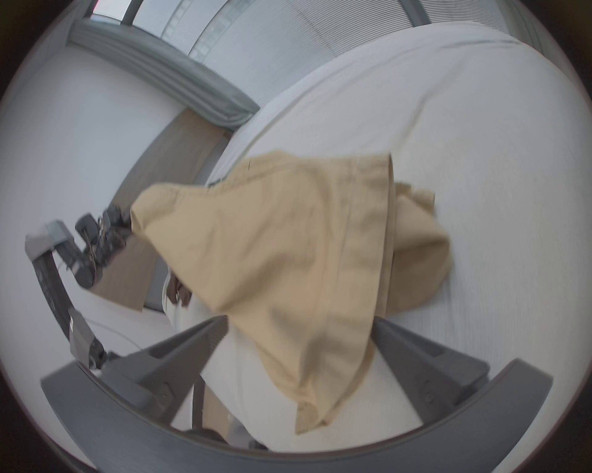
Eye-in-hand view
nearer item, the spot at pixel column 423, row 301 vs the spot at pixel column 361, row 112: the spot at pixel column 423, row 301
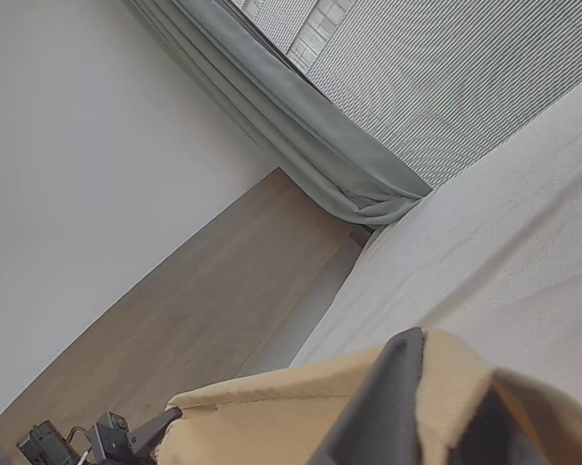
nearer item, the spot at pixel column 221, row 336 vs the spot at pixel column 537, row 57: the spot at pixel column 537, row 57
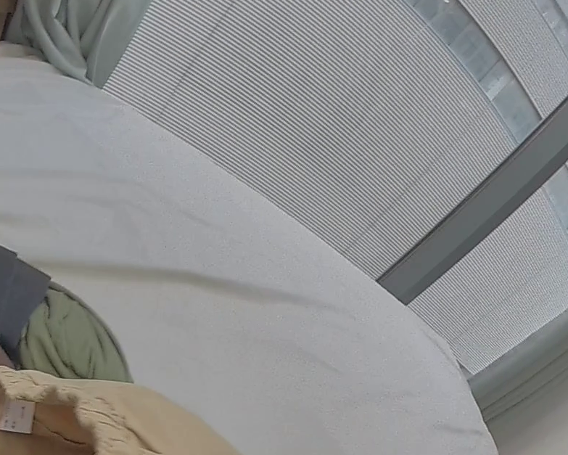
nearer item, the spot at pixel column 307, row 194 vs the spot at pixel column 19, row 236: the spot at pixel column 19, row 236
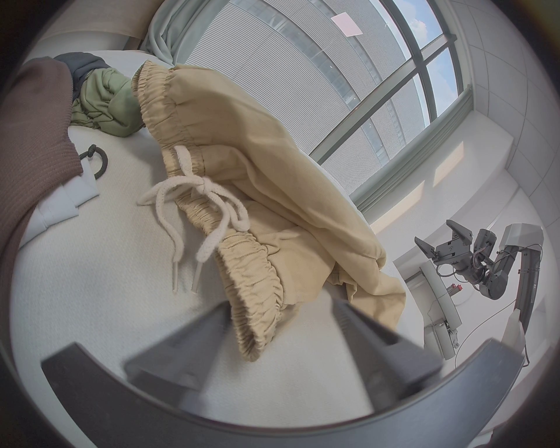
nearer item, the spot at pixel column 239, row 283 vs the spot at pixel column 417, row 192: the spot at pixel column 239, row 283
